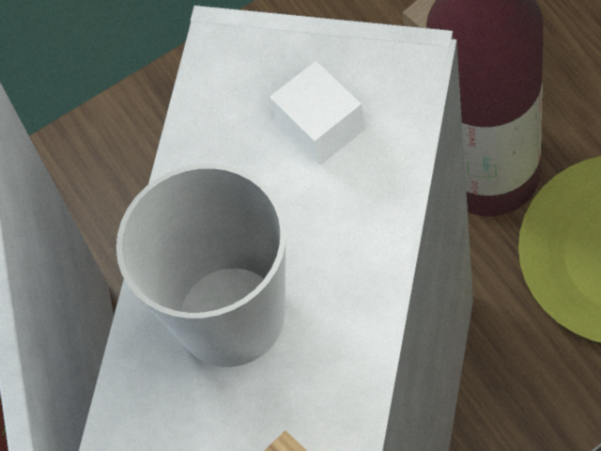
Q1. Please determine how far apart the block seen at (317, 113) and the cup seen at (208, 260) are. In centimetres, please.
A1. Straight line: 11.1 centimeters.

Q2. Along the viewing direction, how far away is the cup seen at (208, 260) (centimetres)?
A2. The camera is 97.2 centimeters from the cup seen at (208, 260).

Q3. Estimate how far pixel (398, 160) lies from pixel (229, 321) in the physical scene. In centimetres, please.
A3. 18.6 centimeters or so.

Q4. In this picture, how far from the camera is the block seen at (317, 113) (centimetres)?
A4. Close to 99.3 centimeters.

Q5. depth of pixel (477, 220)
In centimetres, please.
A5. About 143.2 centimeters from the camera.

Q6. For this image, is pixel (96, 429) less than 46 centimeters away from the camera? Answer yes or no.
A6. No.

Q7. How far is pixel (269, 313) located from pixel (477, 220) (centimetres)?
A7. It comes to 55.3 centimeters.

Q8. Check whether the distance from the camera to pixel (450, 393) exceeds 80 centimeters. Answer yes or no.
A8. Yes.

